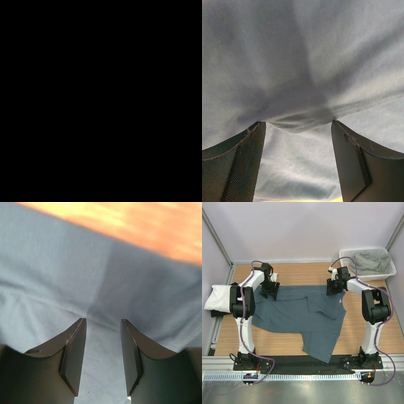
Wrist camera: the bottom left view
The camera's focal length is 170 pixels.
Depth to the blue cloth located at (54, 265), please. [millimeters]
168 mm
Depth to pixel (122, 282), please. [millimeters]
156 mm
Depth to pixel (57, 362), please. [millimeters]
65 mm
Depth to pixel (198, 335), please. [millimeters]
151 mm
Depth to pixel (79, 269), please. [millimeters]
163 mm
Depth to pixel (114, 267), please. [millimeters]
154 mm
